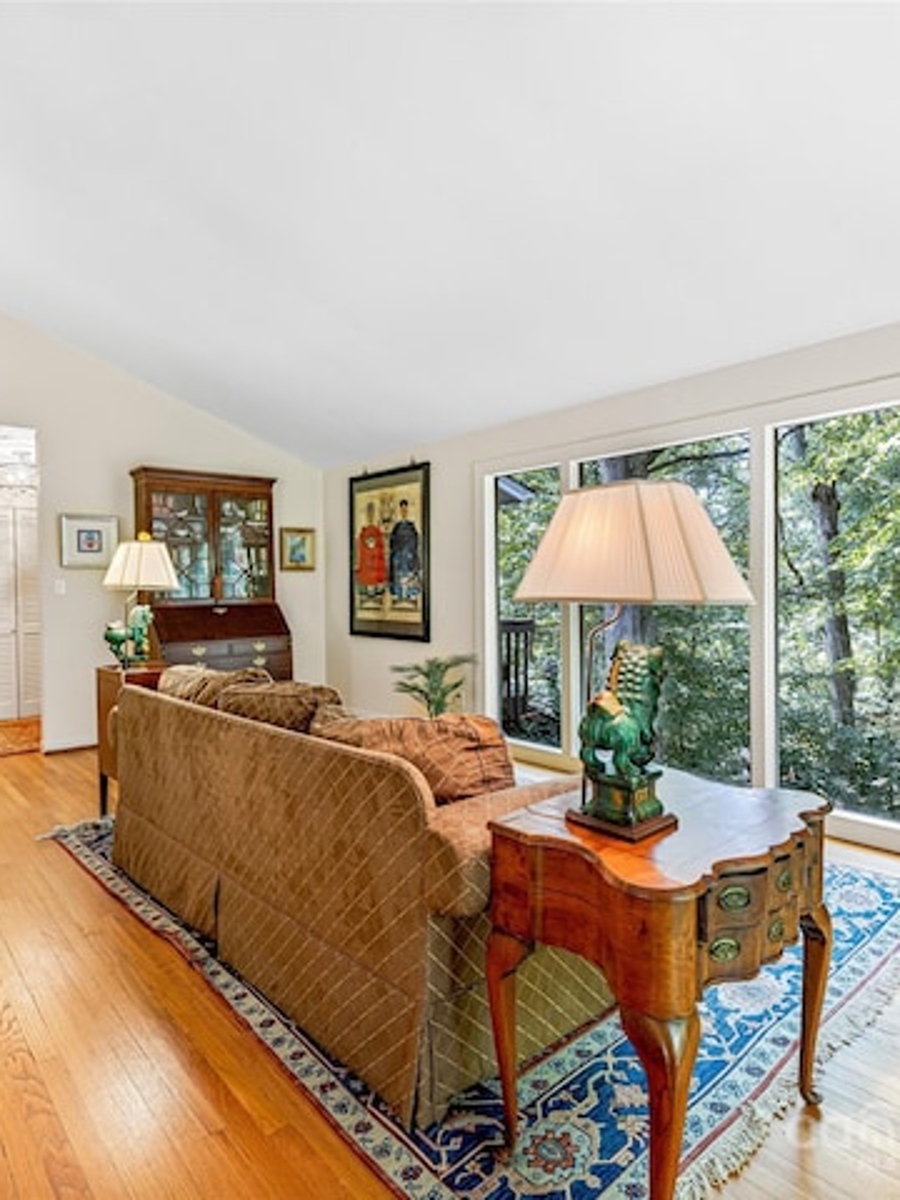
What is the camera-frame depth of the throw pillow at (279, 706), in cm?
219.1
